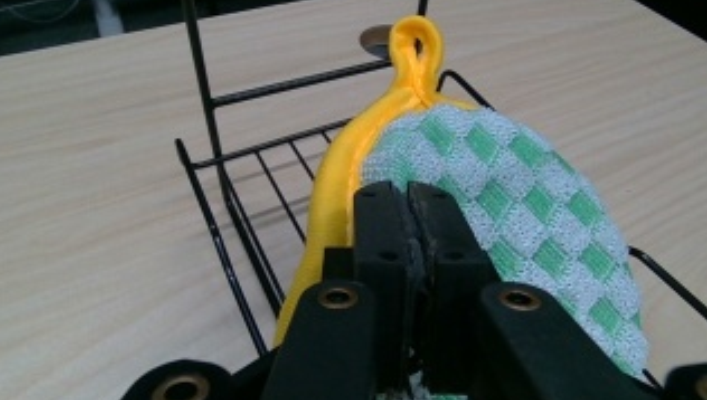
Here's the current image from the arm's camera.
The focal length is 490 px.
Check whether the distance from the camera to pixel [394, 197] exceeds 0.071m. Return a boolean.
True
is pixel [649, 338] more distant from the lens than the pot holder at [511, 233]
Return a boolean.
True
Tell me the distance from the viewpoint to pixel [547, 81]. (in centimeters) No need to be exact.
Approx. 35cm.
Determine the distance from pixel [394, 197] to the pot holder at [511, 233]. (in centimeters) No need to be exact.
Approx. 5cm.
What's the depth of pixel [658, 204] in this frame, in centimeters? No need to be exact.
Approx. 27cm.
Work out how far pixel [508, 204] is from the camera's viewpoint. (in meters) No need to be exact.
Approx. 0.15m.
